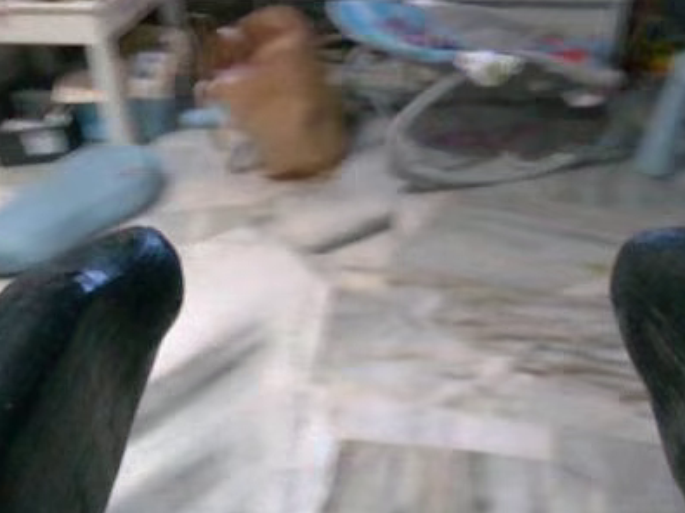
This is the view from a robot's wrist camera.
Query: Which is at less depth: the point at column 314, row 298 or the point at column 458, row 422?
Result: the point at column 458, row 422
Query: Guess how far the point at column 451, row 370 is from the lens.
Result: 43.4 inches
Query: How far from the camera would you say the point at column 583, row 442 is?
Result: 38.8 inches
